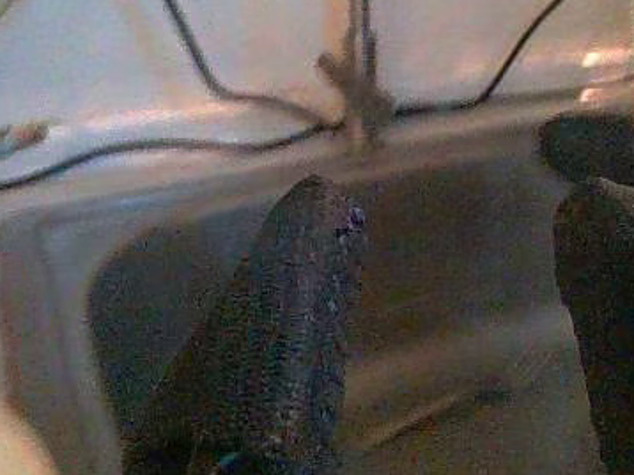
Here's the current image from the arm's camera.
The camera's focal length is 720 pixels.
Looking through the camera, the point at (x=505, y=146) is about 57 cm away.
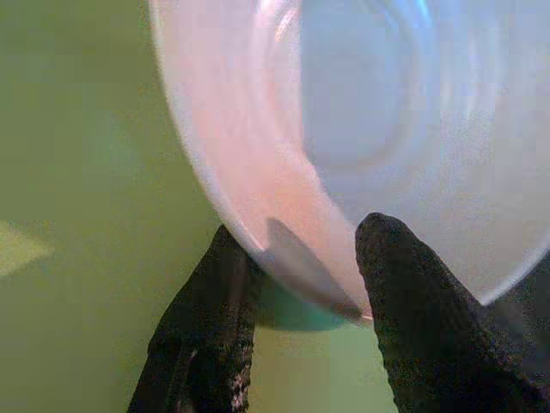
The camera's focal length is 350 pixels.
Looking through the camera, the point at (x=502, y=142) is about 14 cm away.
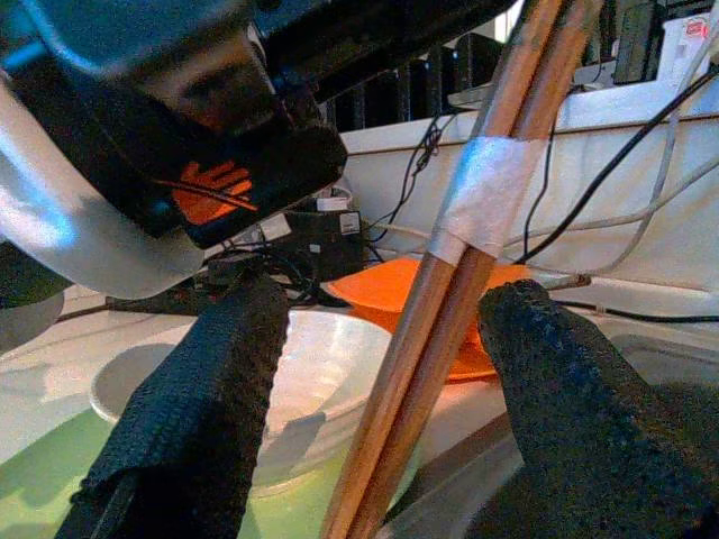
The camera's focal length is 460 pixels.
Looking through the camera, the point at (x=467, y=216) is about 9 cm away.
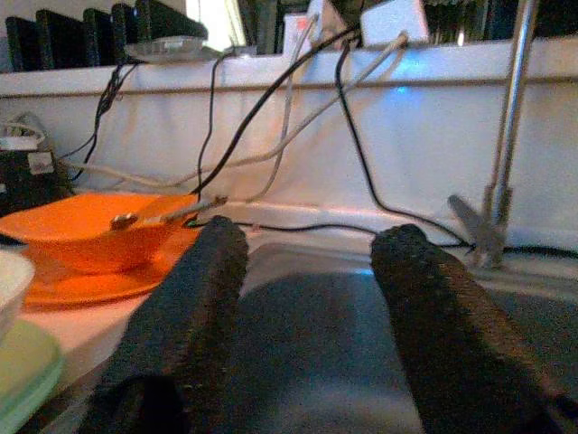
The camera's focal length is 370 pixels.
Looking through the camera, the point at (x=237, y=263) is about 9 cm away.
